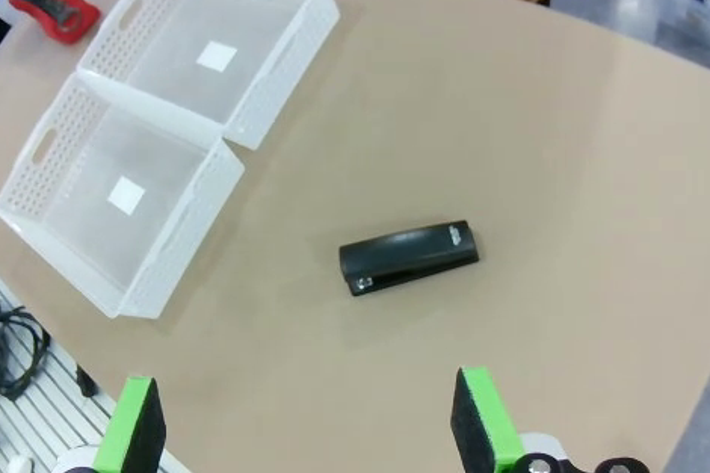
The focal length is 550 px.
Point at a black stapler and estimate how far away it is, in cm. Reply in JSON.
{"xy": [398, 257], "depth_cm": 45.2}
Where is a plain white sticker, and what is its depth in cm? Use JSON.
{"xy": [216, 56], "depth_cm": 66.6}
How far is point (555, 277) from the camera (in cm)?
43.4
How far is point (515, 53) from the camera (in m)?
0.511
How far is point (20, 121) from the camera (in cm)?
80.9
